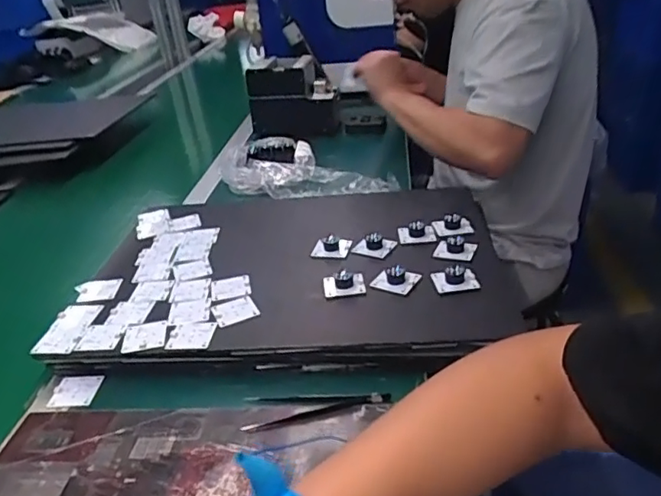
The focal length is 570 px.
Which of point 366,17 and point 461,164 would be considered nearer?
point 461,164

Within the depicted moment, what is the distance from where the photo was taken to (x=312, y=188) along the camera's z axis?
0.94 meters

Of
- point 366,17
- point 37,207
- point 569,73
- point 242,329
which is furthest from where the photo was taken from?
point 366,17

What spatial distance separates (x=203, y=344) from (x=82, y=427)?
13.2cm

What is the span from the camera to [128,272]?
27.74 inches

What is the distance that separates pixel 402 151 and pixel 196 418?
0.94 m

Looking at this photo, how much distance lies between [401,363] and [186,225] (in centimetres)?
40.6

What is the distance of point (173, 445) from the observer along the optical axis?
1.643 feet

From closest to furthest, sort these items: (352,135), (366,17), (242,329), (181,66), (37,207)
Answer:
(242,329), (37,207), (352,135), (366,17), (181,66)

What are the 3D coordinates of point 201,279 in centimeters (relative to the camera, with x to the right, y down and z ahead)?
(-15.1, 3.7, 67.0)

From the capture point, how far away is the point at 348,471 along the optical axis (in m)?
0.34

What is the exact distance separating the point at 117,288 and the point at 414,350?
362mm

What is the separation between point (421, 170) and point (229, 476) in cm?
104.2

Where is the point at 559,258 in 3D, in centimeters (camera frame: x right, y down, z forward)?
(43.6, 2.0, 108.9)

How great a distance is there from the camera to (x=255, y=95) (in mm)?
1226

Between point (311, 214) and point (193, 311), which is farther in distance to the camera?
point (311, 214)

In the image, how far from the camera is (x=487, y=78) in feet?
2.87

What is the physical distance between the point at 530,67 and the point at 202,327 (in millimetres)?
615

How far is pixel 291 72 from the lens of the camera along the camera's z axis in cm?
121.8

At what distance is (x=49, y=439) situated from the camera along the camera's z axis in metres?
0.52

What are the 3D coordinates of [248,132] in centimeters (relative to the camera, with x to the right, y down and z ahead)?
(-18.1, -25.5, 126.2)

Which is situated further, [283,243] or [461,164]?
[283,243]

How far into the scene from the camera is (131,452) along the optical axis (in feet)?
1.65
